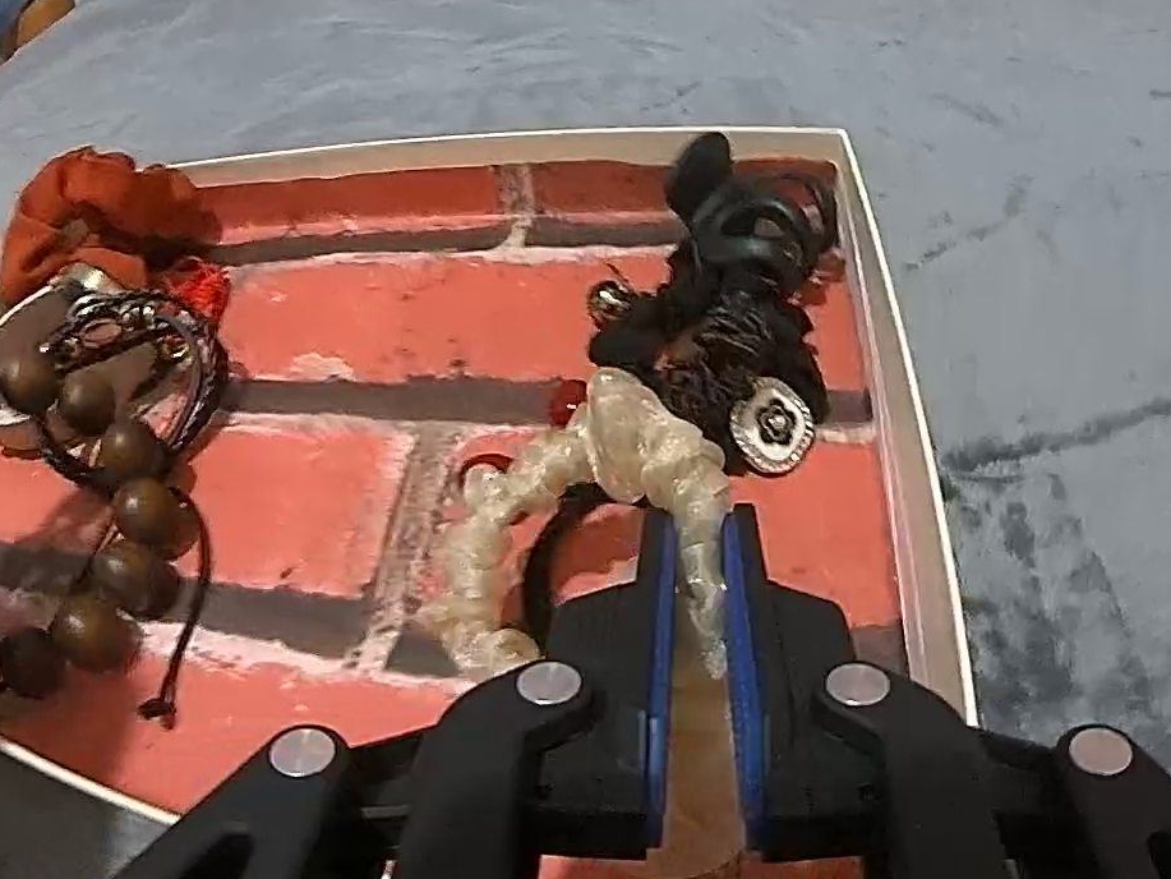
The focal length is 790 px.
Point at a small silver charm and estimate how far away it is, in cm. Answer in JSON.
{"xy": [769, 427], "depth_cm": 19.5}
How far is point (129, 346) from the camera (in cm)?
21.0
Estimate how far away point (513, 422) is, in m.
0.214
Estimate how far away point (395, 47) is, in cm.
43.6
